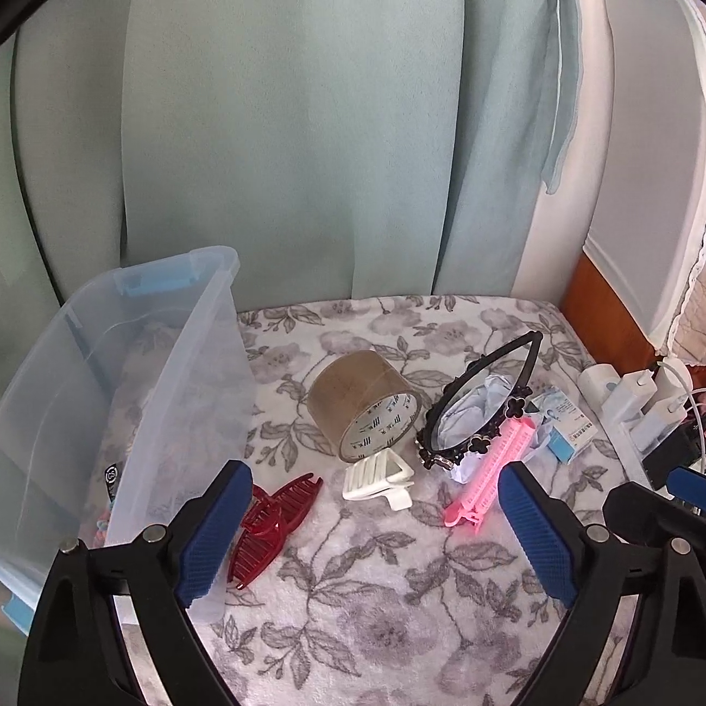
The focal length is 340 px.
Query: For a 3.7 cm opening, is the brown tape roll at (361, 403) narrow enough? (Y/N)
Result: N
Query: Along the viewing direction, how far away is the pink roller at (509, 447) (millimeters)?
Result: I'd estimate 217 mm.
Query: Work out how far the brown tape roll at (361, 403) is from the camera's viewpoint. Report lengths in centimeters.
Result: Roughly 24.9 cm.
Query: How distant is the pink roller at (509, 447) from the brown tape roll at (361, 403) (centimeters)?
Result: They're about 11.2 cm apart.
